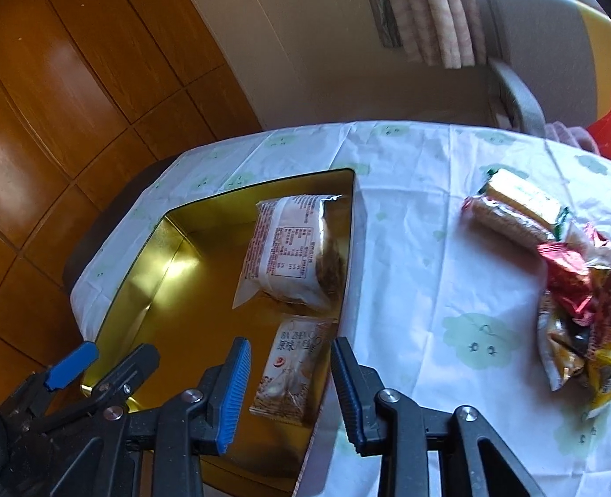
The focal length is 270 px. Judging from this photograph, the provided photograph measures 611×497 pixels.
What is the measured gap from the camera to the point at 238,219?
345 mm

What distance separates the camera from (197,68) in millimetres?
1214

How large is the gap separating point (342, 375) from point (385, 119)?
146.7 centimetres

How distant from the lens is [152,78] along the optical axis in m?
1.016

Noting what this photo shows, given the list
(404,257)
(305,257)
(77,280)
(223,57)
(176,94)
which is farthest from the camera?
(223,57)

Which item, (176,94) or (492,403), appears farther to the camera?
(176,94)

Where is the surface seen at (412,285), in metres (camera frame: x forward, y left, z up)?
(0.213, -0.090, -0.030)

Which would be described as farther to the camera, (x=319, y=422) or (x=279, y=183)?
(x=279, y=183)

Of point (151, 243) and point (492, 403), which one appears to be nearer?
point (492, 403)

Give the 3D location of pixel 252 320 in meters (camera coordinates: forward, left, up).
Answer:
(0.244, 0.050, -0.067)

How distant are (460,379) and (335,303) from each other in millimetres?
115

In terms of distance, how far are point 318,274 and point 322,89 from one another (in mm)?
1434

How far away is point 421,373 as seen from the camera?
16.4cm

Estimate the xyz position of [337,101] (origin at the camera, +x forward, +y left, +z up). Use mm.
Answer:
(1333, -184, 819)

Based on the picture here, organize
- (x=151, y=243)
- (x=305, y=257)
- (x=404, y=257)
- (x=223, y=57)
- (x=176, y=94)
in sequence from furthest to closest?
(x=223, y=57), (x=176, y=94), (x=151, y=243), (x=404, y=257), (x=305, y=257)

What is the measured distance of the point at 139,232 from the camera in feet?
1.599

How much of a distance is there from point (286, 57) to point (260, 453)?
1.622 meters

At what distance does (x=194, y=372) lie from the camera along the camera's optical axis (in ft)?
0.739

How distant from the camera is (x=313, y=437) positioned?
111 mm

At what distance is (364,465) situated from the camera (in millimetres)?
132

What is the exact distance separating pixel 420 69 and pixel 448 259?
1195 millimetres

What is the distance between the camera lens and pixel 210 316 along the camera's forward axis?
0.265 m

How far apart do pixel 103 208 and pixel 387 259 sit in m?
1.235
